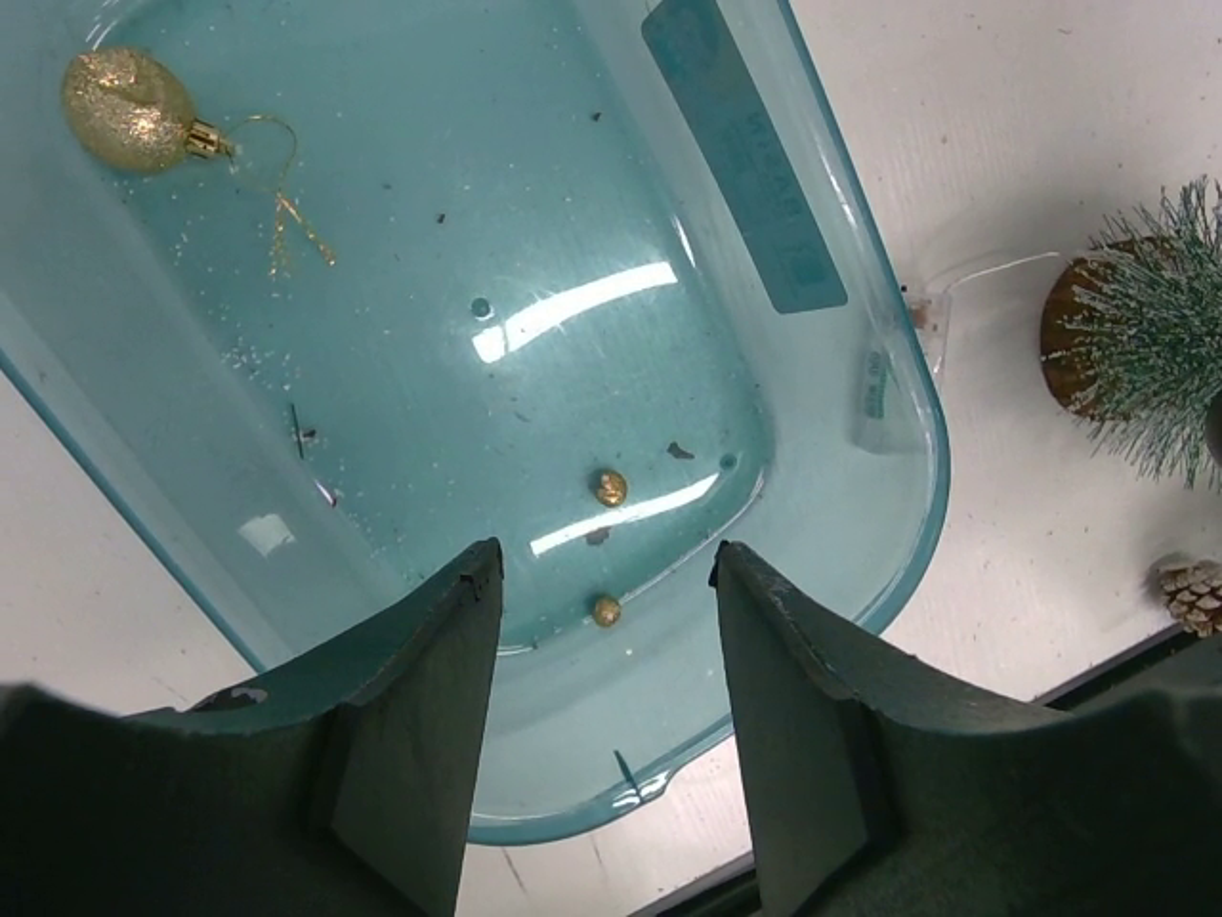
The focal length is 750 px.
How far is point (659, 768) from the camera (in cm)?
28.5
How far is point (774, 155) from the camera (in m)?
0.260
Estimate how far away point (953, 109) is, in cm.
34.9
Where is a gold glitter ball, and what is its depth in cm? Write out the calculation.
Position in the image: (128, 109)
Edge pixels: (85, 146), (178, 83)
Apparent size = √((178 − 85)² + (146 − 83)²) = 112 px
Physical size ≈ 3.6 cm
Depth = focal length × physical size ÷ apparent size = 750 × 3.6 ÷ 112 = 24.1 cm
